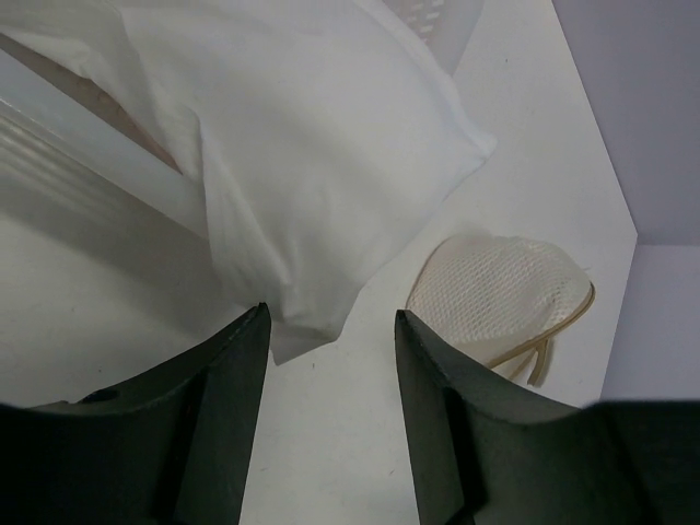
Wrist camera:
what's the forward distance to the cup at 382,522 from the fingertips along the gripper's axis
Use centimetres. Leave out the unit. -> not in view
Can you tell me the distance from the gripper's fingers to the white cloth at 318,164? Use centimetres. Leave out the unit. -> 5.2
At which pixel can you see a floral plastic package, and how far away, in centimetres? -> no floral plastic package visible
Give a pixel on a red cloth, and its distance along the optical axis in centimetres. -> not in view
